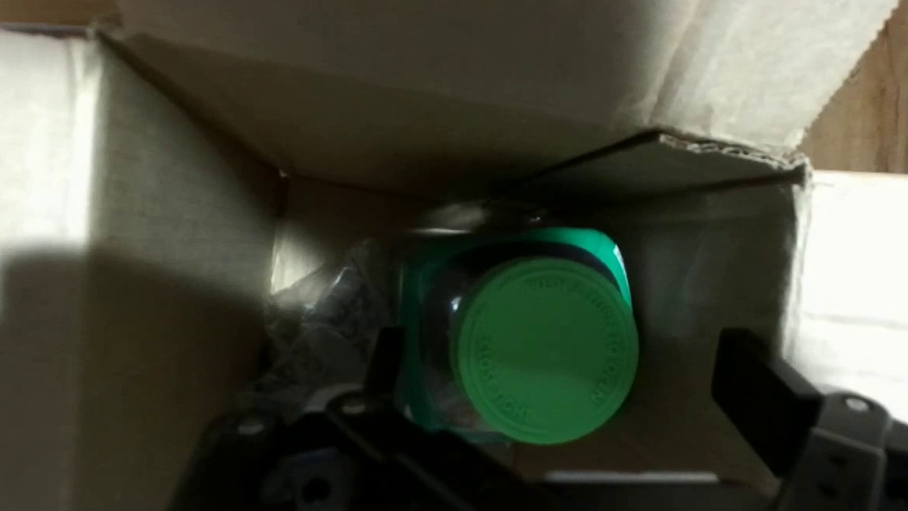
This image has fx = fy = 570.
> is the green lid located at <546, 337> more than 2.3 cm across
Yes
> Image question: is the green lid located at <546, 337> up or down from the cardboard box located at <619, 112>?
down
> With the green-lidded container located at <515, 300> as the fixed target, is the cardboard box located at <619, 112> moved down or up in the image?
down
